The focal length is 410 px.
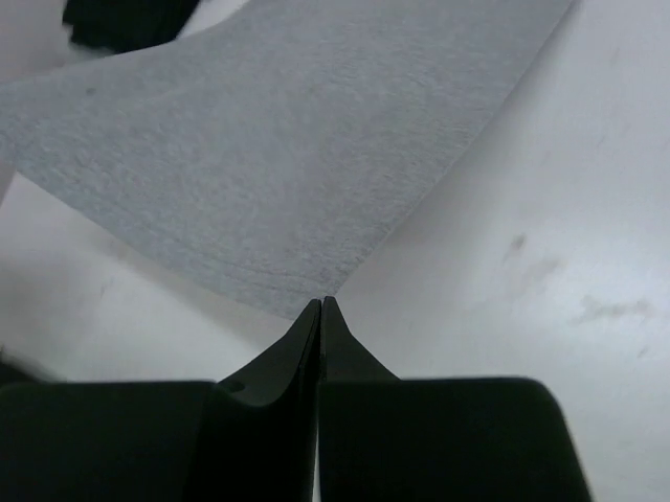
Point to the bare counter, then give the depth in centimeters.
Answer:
[523,261], 35.2 centimeters

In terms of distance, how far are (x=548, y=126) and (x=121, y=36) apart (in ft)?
1.872

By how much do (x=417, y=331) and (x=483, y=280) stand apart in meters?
0.072

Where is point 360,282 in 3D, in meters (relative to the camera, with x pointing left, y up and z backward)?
(-0.023, -0.027, -0.397)

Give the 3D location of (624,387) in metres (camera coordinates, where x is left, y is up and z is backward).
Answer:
(-0.214, -0.099, -0.303)

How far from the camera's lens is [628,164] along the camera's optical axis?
1.130ft

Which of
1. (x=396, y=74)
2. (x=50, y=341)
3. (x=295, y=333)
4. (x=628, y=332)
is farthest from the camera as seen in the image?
(x=50, y=341)

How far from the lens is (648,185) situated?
0.335 meters

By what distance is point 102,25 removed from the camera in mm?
584

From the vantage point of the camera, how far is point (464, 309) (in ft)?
1.174

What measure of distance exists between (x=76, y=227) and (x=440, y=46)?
513 millimetres

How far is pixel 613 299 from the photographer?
32.1 cm

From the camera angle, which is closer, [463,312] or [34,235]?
[463,312]

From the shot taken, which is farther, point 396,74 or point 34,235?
point 34,235

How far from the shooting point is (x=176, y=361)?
1.459 feet

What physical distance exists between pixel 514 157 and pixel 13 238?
684 mm

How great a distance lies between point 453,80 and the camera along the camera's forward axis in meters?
0.398

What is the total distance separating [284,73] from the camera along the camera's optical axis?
1.331 feet
